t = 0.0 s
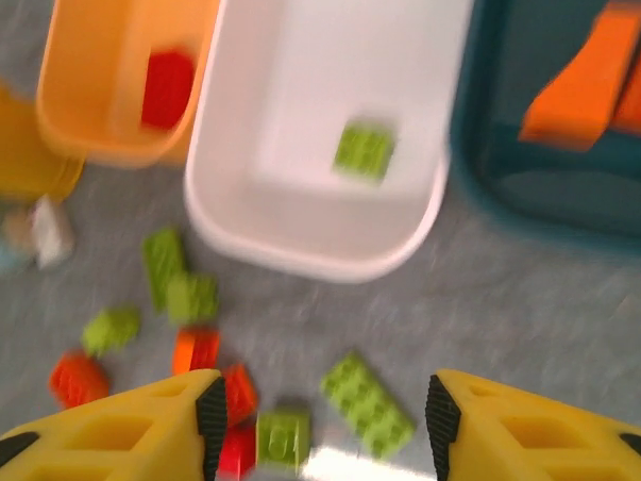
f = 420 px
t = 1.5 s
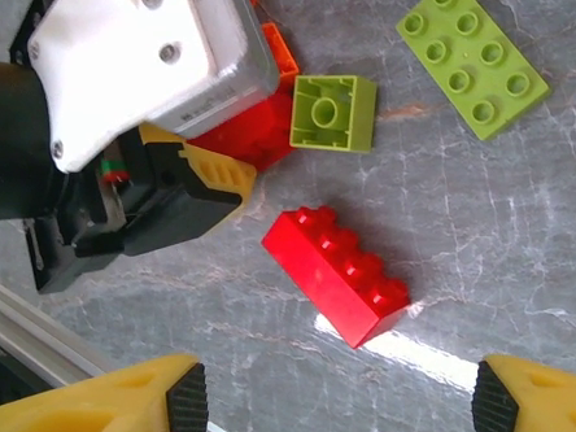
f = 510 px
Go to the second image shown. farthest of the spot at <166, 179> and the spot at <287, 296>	spot at <287, 296>
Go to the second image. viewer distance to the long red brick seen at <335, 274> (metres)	0.208
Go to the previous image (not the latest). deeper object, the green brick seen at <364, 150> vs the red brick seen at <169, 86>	red brick
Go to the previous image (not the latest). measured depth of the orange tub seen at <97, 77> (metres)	0.367
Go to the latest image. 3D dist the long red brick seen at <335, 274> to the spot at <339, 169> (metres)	0.057
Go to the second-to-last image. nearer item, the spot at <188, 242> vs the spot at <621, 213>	spot at <621, 213>
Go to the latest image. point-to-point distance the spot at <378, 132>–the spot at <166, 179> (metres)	0.095
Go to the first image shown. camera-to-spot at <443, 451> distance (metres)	0.083
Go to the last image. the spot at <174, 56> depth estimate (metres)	0.147
